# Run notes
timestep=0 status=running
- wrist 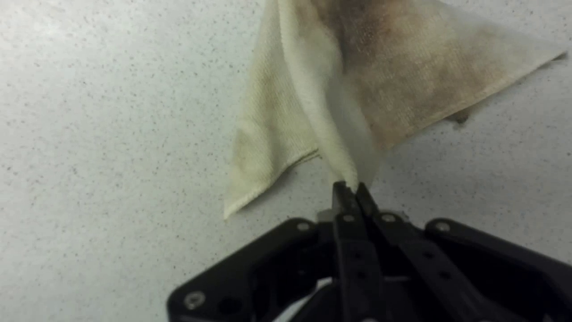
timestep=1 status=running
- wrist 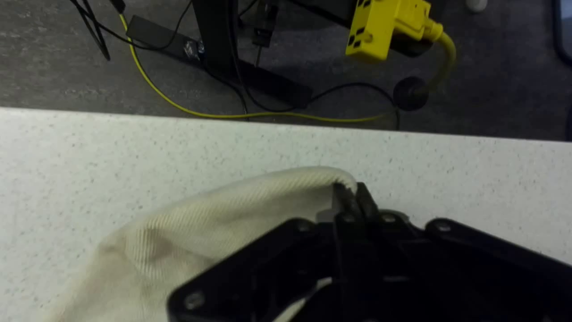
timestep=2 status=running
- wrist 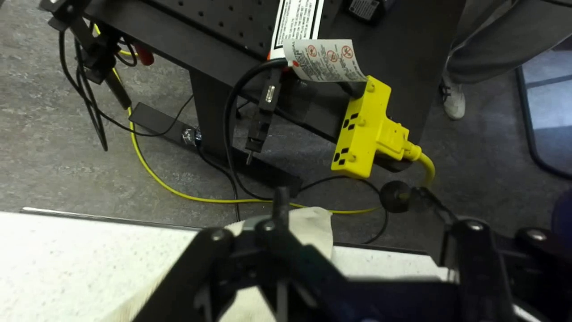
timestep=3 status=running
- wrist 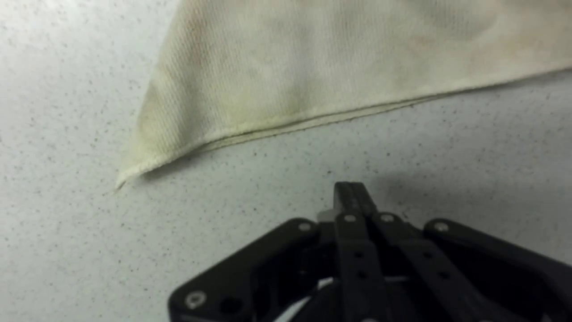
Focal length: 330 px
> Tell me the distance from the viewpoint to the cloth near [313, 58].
18.7 centimetres
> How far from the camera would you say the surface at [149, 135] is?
20.5 centimetres
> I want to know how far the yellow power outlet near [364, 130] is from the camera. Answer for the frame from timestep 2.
35.3 centimetres
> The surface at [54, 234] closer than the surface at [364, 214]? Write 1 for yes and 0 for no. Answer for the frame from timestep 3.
0
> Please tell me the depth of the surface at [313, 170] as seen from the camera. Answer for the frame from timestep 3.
21.3 centimetres
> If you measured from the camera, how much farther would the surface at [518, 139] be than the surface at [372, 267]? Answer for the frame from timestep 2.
126.8 centimetres
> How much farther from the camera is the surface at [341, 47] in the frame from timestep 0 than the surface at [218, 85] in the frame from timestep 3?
3.1 centimetres
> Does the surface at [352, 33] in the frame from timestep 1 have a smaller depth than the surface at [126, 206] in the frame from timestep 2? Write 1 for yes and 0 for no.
1
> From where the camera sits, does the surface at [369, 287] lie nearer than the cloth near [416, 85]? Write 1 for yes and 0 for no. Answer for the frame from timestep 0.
1
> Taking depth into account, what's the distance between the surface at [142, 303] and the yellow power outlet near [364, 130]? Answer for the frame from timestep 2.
26.0 centimetres
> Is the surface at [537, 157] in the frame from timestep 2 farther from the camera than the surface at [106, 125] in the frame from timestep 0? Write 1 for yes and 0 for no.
1
